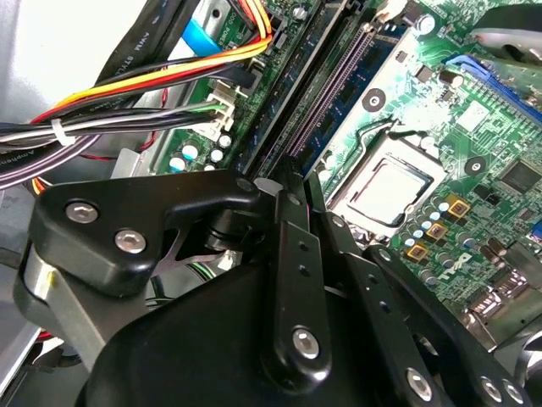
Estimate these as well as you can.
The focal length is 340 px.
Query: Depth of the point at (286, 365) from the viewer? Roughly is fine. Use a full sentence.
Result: The point at (286, 365) lies at roughly 61 millimetres from the camera.
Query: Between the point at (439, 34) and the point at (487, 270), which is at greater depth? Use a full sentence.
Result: Out of the point at (439, 34) and the point at (487, 270), the one further from the camera is the point at (487, 270).
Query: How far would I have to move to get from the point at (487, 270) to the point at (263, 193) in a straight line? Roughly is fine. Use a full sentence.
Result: A straight line from the point at (487, 270) to the point at (263, 193) would be 193 millimetres long.
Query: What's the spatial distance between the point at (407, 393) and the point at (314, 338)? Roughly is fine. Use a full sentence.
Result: Measured in 3D, the distance from the point at (407, 393) to the point at (314, 338) is 20 millimetres.
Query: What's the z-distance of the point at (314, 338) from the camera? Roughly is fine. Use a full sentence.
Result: In camera coordinates, the point at (314, 338) has a depth of 69 millimetres.
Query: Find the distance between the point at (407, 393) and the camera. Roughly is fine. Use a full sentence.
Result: From the lens, the point at (407, 393) is about 63 millimetres away.
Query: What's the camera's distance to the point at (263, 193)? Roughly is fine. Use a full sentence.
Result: Looking through the camera, the point at (263, 193) is about 128 millimetres away.
